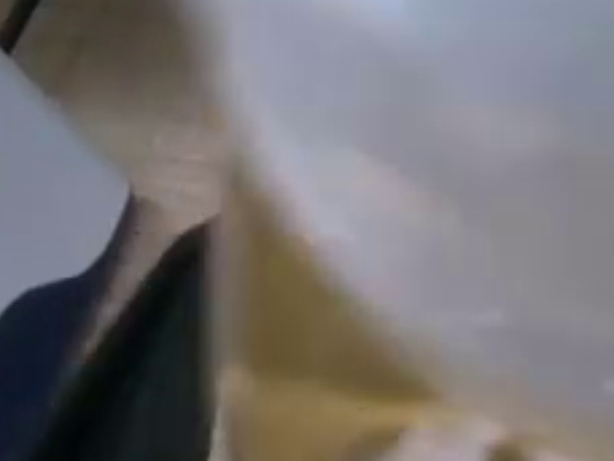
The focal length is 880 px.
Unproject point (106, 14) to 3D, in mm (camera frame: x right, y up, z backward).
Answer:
(-55, 60, -264)

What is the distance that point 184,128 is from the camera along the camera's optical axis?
0.789ft

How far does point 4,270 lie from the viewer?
0.627 feet

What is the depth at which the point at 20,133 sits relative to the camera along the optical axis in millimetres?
190

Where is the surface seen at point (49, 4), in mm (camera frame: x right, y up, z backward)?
(-72, 64, -268)

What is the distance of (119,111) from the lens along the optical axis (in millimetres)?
246

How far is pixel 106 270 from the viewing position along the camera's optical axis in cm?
21.9

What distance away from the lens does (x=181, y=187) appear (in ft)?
0.759

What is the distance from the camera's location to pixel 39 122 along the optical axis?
0.639ft

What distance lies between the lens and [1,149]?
186 mm

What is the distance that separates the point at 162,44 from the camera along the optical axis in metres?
0.255
